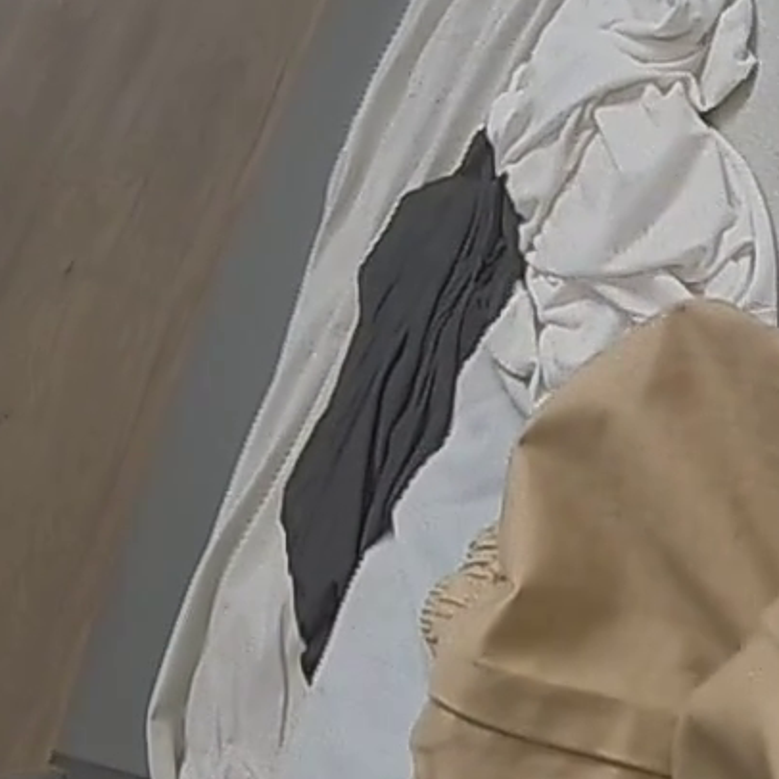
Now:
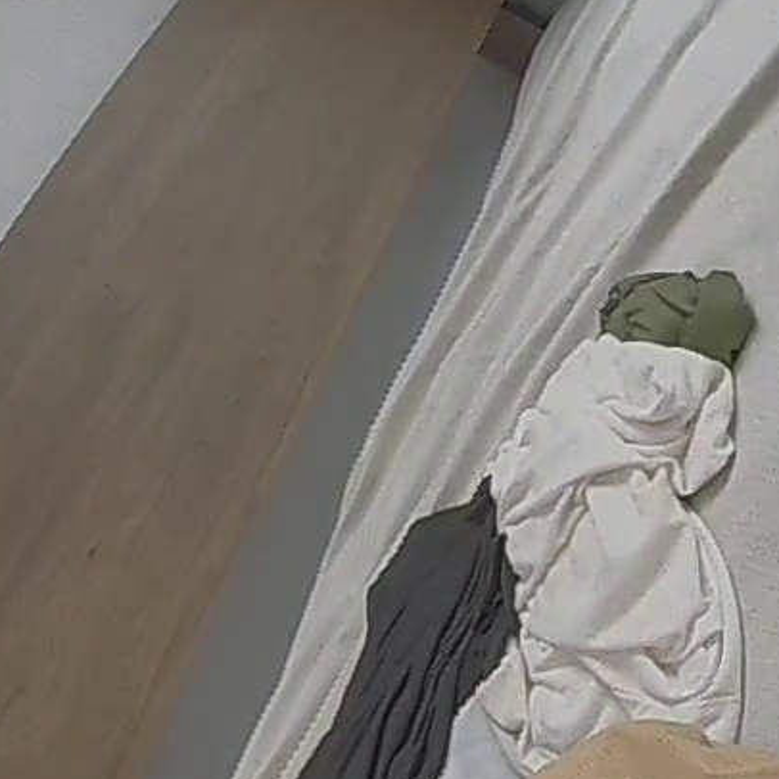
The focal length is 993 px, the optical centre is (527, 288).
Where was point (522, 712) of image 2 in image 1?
[533, 355]
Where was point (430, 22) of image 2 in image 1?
out of view
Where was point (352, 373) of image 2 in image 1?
[330, 72]
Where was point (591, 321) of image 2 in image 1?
out of view
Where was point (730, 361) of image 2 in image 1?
out of view
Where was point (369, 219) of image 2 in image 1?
out of view
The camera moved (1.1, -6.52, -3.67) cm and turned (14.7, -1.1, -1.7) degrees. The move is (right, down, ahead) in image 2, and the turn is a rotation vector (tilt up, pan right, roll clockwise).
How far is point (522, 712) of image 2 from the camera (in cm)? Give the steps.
In image 1: (533, 355)
Lens distortion: too large to triangulate
Estimated depth ≈ 47.4 cm
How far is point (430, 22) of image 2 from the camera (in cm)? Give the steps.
In image 1: out of view, so can't triangulate
Estimated depth ≈ 141.8 cm
